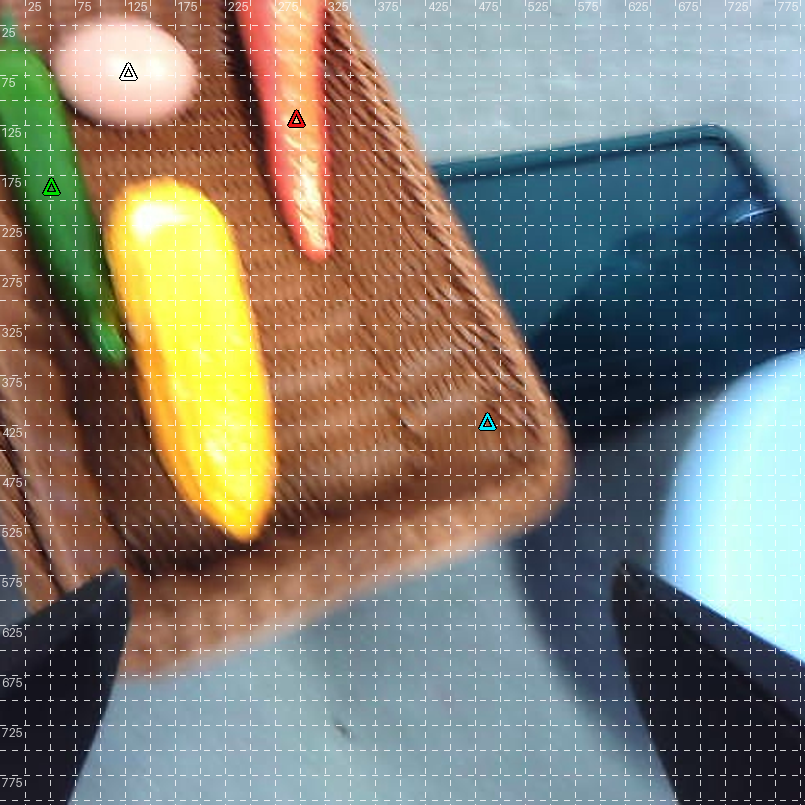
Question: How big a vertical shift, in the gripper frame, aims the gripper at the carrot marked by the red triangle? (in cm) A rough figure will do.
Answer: Up by 7 cm

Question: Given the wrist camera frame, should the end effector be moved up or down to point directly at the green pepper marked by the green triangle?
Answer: Up

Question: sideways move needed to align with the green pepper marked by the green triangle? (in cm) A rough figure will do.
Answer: Left by 13 cm

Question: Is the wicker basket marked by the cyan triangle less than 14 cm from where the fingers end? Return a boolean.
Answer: False

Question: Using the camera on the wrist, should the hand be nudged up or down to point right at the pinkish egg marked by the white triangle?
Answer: Up

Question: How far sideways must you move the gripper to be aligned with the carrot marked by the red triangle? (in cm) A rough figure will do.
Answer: Left by 4 cm

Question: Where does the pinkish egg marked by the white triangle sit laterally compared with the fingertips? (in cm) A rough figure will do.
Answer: Left by 11 cm

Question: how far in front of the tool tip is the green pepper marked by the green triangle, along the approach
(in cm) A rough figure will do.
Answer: 21 cm

